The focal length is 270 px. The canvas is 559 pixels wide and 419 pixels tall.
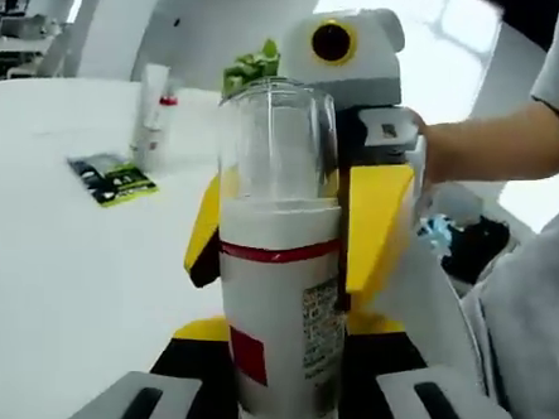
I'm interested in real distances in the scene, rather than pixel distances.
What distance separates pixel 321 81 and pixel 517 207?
107.97 inches

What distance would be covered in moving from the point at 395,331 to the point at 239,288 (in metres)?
0.06

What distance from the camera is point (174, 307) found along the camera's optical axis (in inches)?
9.69

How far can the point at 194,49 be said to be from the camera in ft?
8.68

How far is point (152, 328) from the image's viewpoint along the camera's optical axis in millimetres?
213

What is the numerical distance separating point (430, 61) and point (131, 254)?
2571 millimetres

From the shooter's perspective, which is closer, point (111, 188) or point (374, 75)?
point (374, 75)

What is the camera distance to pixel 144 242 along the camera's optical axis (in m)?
0.30

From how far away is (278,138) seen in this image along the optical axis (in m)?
0.07

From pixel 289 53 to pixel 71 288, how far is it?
281mm

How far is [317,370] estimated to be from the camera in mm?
69

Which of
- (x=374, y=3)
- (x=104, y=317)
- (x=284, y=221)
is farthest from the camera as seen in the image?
(x=374, y=3)

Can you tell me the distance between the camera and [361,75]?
13.3cm

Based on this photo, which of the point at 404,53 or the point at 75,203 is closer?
the point at 75,203

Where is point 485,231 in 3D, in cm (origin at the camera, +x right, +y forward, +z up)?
(123.7, 126.6, -16.0)

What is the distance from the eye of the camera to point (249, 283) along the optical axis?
6.6 centimetres

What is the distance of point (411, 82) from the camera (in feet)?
6.47

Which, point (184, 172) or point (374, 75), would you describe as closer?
point (374, 75)

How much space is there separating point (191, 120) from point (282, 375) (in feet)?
2.93

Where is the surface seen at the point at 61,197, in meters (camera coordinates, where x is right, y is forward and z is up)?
(-0.307, 0.283, 0.010)

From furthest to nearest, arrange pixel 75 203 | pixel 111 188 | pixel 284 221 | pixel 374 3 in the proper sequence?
pixel 374 3 → pixel 111 188 → pixel 75 203 → pixel 284 221

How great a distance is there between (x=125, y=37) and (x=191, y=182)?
278.3 centimetres

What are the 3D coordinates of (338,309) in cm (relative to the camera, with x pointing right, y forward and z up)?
(1.6, 7.1, -2.9)
